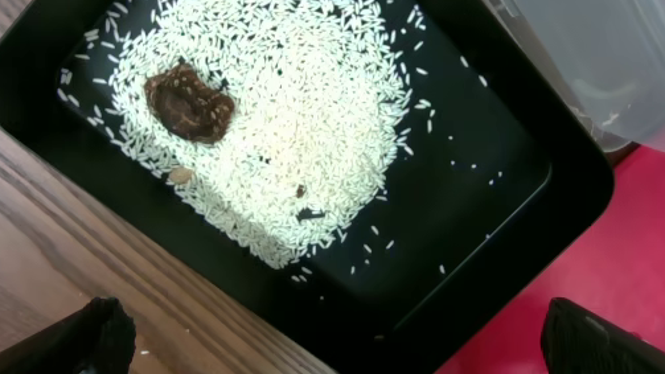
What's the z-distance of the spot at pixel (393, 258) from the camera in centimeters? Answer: 27.0 cm
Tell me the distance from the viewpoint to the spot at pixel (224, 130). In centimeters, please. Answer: 22.6 cm
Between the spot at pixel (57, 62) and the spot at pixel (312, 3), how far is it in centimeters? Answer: 12.9 cm
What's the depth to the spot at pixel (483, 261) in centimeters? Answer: 27.2 cm
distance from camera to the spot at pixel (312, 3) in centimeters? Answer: 21.7 cm
